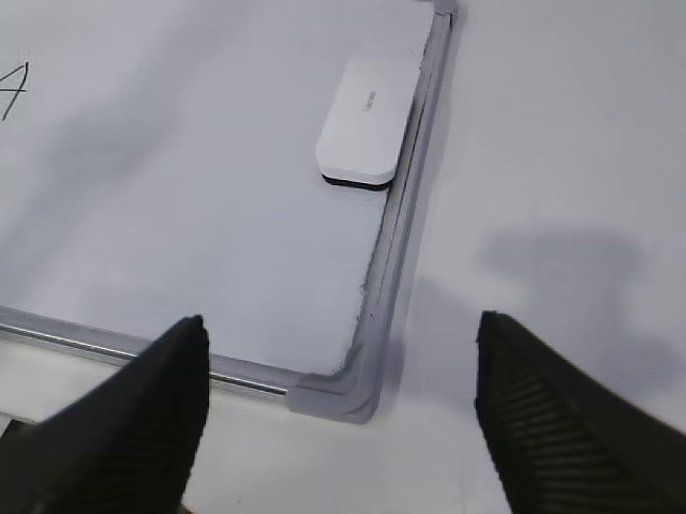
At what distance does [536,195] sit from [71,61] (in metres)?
0.448

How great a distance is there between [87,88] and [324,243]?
0.290 metres

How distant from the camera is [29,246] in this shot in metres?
0.382

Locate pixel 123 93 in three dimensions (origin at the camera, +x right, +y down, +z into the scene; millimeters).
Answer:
(-201, -131, 481)

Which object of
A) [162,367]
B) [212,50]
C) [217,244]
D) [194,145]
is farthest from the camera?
[212,50]

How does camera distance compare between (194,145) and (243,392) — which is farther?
(194,145)

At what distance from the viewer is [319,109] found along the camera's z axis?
1.494ft

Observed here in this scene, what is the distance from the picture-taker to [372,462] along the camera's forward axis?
0.296 meters

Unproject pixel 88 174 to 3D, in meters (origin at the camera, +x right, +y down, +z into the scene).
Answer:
(-0.205, -0.051, 0.423)

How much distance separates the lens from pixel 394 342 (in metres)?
0.338

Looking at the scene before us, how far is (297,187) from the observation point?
1.324ft

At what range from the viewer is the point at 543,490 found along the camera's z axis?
0.086 meters

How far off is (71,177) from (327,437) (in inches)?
11.37

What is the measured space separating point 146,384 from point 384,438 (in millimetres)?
241

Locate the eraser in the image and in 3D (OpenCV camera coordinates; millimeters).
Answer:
(367, 119), at (17, -90, 401)

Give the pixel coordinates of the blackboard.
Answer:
(215,258)

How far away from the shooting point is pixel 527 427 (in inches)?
3.63

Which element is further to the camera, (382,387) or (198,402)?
(382,387)

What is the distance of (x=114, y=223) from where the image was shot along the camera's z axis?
0.392 metres
